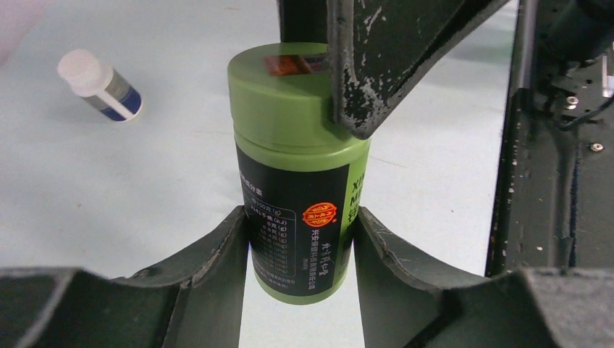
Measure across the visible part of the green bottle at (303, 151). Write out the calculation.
Physical span ≈ 11.0 cm
Edge pixels: (288, 43), (324, 298)
Apparent span = √((324 − 288)² + (298 − 43)²) = 258 px
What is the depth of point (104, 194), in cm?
37.3
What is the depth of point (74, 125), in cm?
41.5
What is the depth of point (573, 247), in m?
0.296
